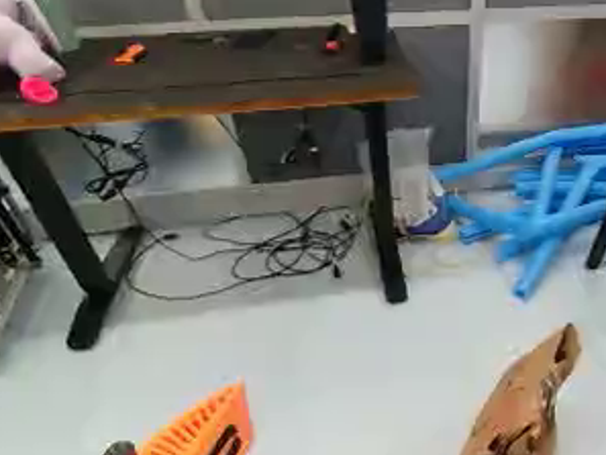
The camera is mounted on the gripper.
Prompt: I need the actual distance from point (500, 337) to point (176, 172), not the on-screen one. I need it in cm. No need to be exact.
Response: Approx. 128 cm.

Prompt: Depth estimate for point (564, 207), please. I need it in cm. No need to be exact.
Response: Approx. 152 cm.

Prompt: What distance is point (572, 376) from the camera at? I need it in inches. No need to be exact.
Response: Approx. 43 in.

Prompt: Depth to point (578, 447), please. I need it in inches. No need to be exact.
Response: Approx. 37 in.

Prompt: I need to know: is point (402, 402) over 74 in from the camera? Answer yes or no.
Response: No.

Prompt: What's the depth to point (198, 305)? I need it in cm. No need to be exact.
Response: Approx. 162 cm.

